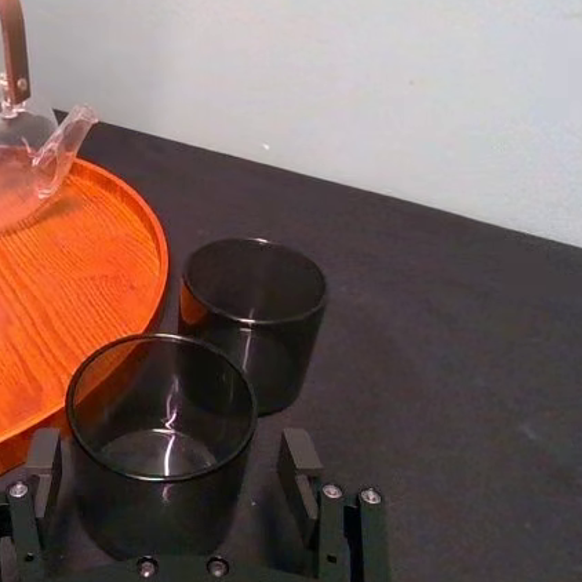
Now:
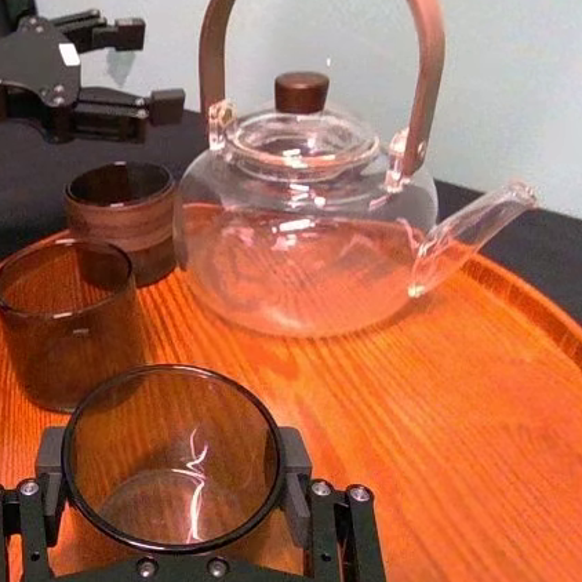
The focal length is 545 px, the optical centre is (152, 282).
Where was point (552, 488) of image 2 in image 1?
[109, 306]
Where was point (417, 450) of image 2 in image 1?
[30, 298]
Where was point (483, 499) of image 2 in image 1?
[65, 319]
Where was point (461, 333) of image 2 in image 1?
[83, 224]
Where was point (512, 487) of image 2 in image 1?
[85, 309]
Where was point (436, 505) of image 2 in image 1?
[33, 327]
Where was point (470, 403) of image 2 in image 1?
[76, 266]
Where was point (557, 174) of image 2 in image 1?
[177, 112]
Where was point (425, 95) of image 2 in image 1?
[11, 43]
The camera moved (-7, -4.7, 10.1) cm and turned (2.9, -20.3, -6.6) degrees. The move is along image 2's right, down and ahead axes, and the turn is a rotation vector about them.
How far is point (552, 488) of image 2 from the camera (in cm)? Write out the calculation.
Same point in image 1: (109, 306)
Lens distortion: small
Without the rotation = (109, 306) rotated by (-2.9, 20.3, 6.6) degrees = (302, 341)
Shift in x = 302 − 552 = -250 px
Pixels from centre = 302 − 152 = 150 px
Depth = (focal length × move right − pixels from centre × move ahead) / shift = (545 × (-7) − 150 × 10.1) / (-250) = (-3815 − 1515) / (-250) = -5330 / (-250) = 21.3 cm
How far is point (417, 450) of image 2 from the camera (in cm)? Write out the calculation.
Same point in image 1: (30, 298)
Lens distortion: small
Without the rotation = (30, 298) rotated by (-2.9, 20.3, 6.6) degrees = (222, 323)
Shift in x = 222 − 417 = -195 px
Pixels from centre = 222 − 152 = 70 px
Depth = (focal length × move right − pixels from centre × move ahead) / shift = (545 × (-7) − 70 × 10.1) / (-195) = (-3815 − 707) / (-195) = -4522 / (-195) = 23.2 cm
